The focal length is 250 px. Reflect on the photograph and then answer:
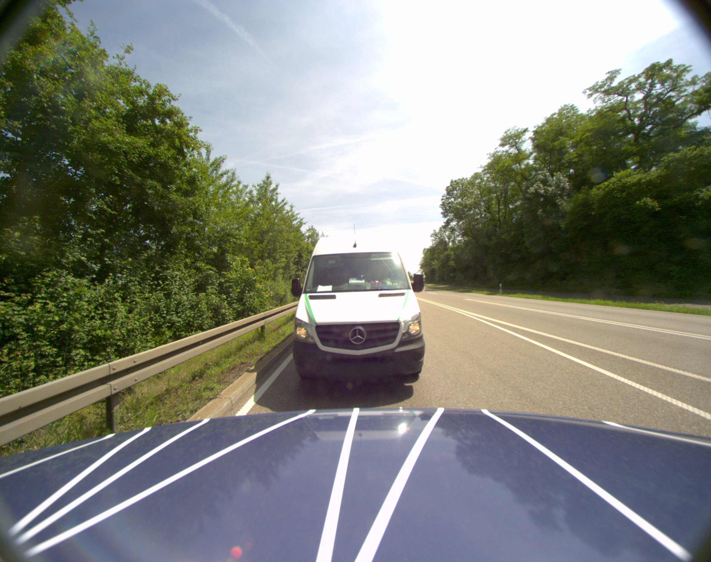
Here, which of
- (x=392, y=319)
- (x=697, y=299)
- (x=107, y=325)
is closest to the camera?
(x=392, y=319)

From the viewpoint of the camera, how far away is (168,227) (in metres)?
6.59

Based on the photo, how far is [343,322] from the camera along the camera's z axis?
3305mm

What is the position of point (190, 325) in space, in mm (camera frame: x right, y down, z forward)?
(-4509, 1124, 6777)

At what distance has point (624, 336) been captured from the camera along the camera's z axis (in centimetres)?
667

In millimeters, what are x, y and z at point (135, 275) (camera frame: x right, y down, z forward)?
(-4990, -179, 5629)

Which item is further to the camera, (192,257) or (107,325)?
(192,257)

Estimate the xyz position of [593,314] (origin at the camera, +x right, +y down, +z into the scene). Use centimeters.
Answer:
(961, 126, 1016)

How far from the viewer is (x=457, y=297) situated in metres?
21.3

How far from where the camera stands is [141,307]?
5935mm

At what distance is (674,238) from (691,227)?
1.12 meters

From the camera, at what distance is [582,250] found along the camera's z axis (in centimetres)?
2547

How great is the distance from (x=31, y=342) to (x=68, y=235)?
7.30ft

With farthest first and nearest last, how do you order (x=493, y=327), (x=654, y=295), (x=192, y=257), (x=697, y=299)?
1. (x=654, y=295)
2. (x=697, y=299)
3. (x=192, y=257)
4. (x=493, y=327)

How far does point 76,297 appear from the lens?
4.00m

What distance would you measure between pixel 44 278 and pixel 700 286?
27.2 meters

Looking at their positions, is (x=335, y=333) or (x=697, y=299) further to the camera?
(x=697, y=299)

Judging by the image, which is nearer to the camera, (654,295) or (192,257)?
(192,257)

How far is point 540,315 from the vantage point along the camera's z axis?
1064 cm

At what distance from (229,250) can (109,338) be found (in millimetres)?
7479

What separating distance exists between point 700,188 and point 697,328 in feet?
48.8

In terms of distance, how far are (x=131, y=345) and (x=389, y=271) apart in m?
5.62

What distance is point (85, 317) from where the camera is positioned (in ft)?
14.1
